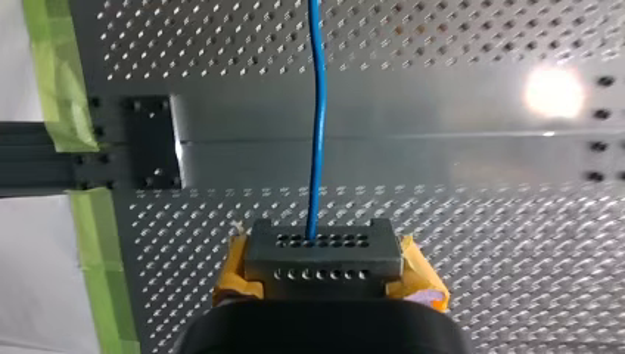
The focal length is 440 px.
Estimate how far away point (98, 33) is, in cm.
44.7
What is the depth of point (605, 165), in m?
0.426
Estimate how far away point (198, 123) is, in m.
0.460
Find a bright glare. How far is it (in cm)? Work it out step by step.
Pixel: (554, 90)
Edges: (525, 92), (582, 92)
Size in the image = 582 − 525 = 57 px
Actual size ≈ 5.1 cm
Depth = focal length × actual size / size in the image = 440 × 5.1 / 57 = 39.4 cm
